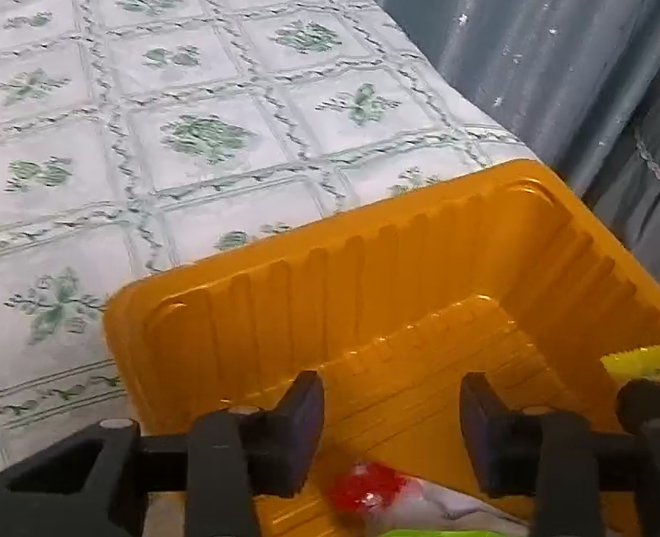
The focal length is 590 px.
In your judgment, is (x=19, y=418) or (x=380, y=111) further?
(x=380, y=111)

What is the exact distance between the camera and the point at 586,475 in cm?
7.6

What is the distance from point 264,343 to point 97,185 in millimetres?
139

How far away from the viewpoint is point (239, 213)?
29.9cm

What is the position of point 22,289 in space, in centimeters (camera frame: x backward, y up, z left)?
(-25.0, -1.1, 14.6)

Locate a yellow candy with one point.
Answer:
(635, 363)

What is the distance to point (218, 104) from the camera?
1.148 feet

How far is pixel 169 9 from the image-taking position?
40.9 centimetres

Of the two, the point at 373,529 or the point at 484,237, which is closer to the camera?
the point at 373,529

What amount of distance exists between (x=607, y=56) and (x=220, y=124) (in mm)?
1043

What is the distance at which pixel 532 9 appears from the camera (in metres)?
1.010

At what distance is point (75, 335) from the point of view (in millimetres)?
242

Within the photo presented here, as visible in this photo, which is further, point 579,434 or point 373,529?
point 373,529

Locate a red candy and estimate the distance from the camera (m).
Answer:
(368, 488), 0.209 m

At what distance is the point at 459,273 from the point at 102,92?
0.799ft

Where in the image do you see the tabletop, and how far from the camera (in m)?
[19,123], 0.311 m

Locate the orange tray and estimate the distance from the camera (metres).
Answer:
[286,288], 0.219 metres

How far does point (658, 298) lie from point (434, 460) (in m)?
0.120

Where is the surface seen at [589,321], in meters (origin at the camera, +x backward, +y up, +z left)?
(-0.253, -0.026, -0.120)

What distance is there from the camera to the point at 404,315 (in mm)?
269

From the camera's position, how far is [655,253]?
1194mm
